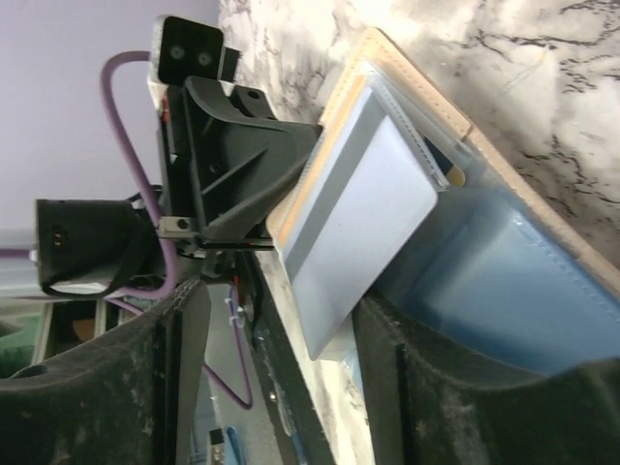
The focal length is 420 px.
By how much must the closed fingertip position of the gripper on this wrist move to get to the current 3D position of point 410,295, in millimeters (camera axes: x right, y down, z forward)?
(42, 0, -17)

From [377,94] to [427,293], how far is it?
6.5 cm

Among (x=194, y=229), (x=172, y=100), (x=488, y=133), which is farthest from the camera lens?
(x=172, y=100)

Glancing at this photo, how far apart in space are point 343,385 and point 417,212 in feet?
0.62

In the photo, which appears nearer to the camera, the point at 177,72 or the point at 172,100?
the point at 172,100

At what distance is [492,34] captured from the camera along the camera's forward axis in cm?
13.9

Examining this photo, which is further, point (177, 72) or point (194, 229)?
point (177, 72)

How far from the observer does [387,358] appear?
0.09m

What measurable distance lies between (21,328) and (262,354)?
2.61 meters

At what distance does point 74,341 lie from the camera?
2.55 metres

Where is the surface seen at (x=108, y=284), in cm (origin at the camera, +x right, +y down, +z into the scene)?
(-13.8, 3.5, 28.1)

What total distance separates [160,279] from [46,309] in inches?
106.62

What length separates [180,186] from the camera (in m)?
0.23

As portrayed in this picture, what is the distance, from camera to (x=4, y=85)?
1.880ft

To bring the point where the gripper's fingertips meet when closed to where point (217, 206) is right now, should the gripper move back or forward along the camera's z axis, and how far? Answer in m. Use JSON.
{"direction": "forward", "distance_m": 0.071}

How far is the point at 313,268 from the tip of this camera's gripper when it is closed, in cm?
2.2

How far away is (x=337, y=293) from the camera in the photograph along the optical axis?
14.6cm

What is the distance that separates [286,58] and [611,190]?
0.27 metres

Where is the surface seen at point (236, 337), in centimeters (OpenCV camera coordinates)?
(-10.1, 14.4, 57.4)

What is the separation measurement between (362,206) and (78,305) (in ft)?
9.63

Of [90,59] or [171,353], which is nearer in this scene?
[171,353]

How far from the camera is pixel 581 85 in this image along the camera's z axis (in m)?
0.11

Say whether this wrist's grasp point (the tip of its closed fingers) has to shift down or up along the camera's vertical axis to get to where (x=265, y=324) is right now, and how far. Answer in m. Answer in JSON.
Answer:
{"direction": "down", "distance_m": 0.076}

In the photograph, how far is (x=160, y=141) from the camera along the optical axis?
0.800 ft

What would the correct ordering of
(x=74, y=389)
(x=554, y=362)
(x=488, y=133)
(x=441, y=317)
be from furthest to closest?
(x=488, y=133)
(x=441, y=317)
(x=554, y=362)
(x=74, y=389)

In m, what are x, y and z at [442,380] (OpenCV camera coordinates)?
(0.020, 0.022, 0.063)

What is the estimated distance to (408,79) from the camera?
132 mm
